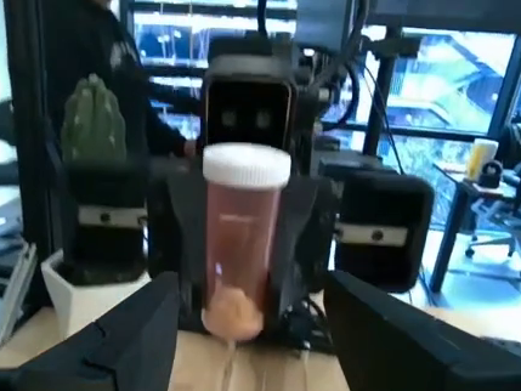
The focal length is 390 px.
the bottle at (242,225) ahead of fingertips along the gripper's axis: 1.3 cm.
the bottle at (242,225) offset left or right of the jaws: 0.4 cm left.
